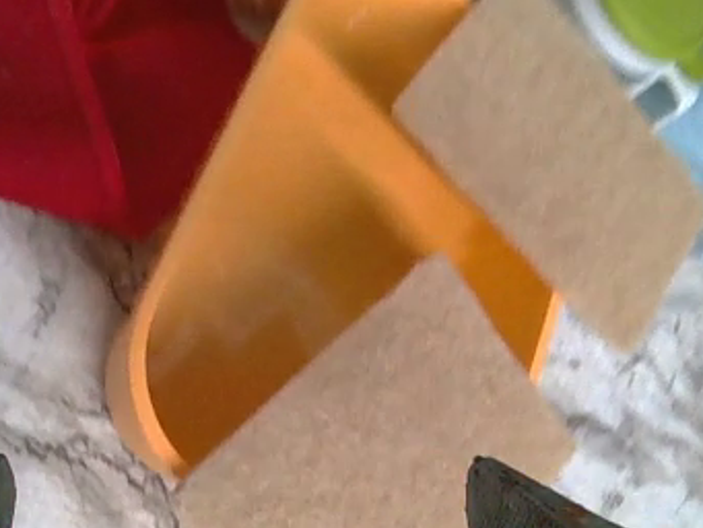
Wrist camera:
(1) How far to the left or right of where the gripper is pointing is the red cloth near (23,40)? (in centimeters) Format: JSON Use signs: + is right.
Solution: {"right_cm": -6.7}
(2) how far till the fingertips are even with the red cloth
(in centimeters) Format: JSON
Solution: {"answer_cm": 17.3}
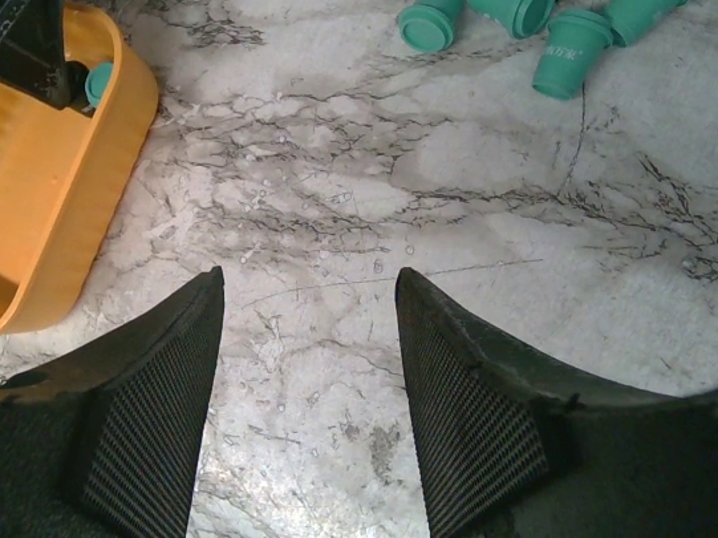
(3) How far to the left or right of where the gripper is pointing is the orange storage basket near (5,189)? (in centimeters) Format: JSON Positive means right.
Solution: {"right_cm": -25.4}
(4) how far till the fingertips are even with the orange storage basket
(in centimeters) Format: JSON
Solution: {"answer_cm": 21.5}
